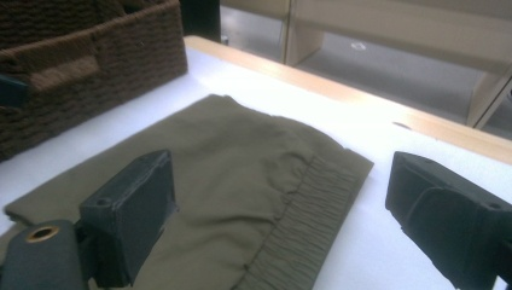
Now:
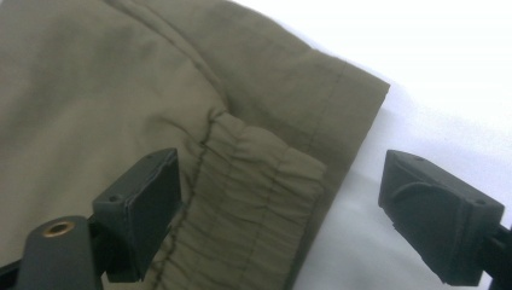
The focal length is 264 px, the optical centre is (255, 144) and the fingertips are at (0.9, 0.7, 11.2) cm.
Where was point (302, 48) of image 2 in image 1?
[340, 146]
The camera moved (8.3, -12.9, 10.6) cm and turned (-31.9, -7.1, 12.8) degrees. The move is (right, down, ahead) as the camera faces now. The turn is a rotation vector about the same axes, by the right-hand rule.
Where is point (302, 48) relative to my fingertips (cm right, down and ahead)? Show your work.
Match in image 1: (340, 146)
Lens distortion: small
Corrected for the turn = (340, 146) rotated by (31.9, 7.1, -12.8) degrees = (379, -52)
Disparity in y = -52 - 48 = -100 px
Pixels from centre = -52 - 144 = -196 px
Depth = (focal length × move down - pixels from centre × move ahead) / disparity = (264 × (-12.9) - (-196) × 10.6) / (-100) = (-3405.6 - (-2077.6)) / (-100) = -1328 / (-100) = 13.3 cm
Right of the camera = (x - centre x) × depth / focal length = (302 - 255) × 13.3 / 264 = 2.4 cm
Down from the camera = (y - centre y) × depth / focal length = (48 - 144) × 13.3 / 264 = -4.8 cm
Offset = (right, down, depth) - fingertips = (2.4, -4.8, 13.3) - (0.9, 0.7, 11.2) = (1.5, -5.5, 2.1) cm
If I closed now, would that point be between the fingertips? no
